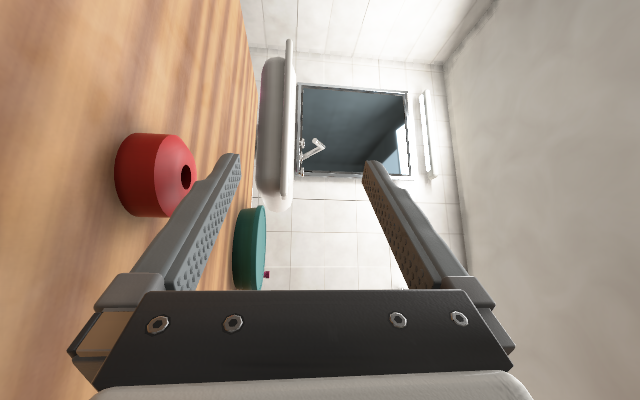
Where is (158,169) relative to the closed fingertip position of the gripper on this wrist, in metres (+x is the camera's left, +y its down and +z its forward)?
(0.076, 0.004, -0.031)

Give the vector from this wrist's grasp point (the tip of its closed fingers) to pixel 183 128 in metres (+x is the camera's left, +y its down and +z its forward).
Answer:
(0.105, -0.040, 0.046)

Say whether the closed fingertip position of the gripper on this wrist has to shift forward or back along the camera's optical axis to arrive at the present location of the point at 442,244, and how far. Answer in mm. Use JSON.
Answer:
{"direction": "back", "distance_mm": 68}

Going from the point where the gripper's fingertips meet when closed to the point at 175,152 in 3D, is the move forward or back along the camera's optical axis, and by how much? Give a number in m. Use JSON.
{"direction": "back", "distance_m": 0.021}

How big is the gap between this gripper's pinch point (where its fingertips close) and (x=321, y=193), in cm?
217.4

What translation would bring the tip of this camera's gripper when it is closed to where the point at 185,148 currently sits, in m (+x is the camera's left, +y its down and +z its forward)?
(0.073, -0.011, -0.009)

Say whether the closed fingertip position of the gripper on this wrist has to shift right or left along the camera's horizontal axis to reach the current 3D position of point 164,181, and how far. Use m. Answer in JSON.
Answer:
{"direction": "left", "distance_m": 0.075}

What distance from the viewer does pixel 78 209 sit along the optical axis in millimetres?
110

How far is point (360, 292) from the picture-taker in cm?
6.4

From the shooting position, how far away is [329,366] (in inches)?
1.91

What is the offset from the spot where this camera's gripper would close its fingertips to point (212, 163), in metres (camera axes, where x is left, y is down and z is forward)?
(0.115, -0.022, 0.127)

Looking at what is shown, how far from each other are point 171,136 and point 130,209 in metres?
0.048

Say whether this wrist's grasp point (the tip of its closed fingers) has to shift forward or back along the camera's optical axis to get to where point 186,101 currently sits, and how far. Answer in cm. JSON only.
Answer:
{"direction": "forward", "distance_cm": 5.1}

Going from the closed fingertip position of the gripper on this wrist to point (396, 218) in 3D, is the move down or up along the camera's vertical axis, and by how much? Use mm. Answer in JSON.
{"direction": "down", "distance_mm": 29}

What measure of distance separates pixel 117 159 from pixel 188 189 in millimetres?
41

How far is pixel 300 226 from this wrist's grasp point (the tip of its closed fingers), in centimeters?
210.5

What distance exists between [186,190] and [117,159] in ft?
0.127

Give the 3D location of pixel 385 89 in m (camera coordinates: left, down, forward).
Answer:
(-0.681, -1.150, 2.612)

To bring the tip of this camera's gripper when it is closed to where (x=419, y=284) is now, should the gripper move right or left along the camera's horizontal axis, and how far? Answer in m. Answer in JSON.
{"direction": "right", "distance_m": 0.047}

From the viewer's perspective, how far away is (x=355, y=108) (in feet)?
8.305
